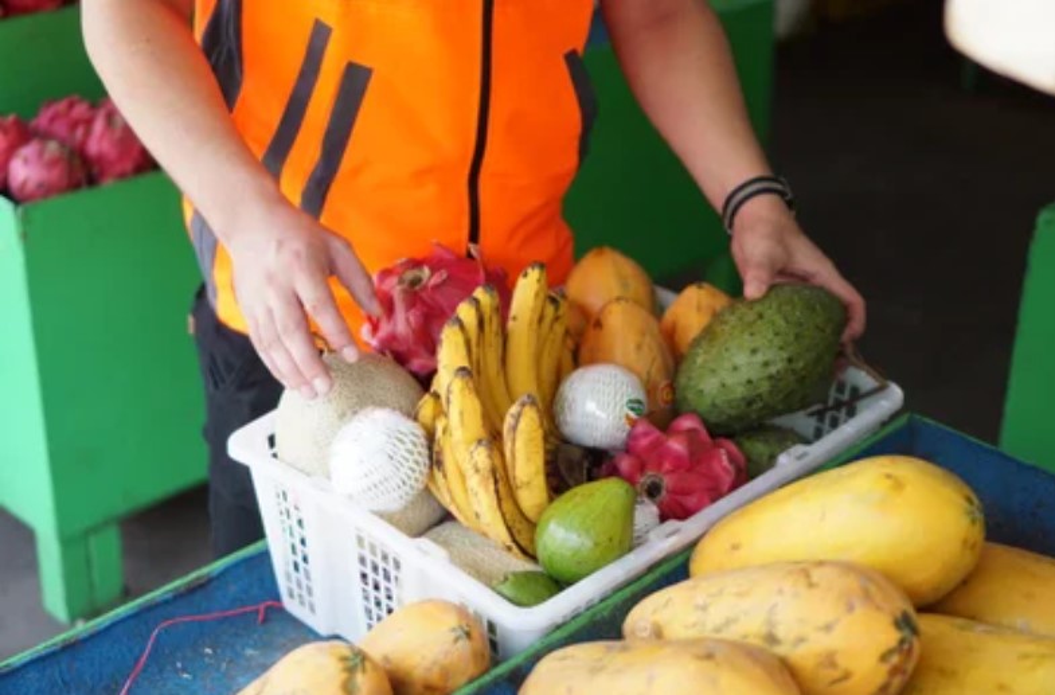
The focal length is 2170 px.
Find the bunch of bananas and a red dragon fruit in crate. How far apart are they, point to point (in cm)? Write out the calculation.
Bunch of bananas: at (497, 409), depth: about 188.2 cm
Red dragon fruit in crate: at (425, 304), depth: about 192.7 cm
Offset across the image: about 11.2 cm
Depth offset = 192.7 - 188.2 = 4.5 cm
Straight-line distance = sqrt(offset across the image^2 + depth offset^2) = sqrt(11.2^2 + 4.5^2) = 12.1 cm
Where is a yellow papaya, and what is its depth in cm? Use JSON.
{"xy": [859, 526], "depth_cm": 162.9}
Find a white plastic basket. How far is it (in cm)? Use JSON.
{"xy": [406, 567], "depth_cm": 176.4}
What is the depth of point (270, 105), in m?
2.04
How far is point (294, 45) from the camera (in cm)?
199.3
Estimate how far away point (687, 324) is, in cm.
204.0
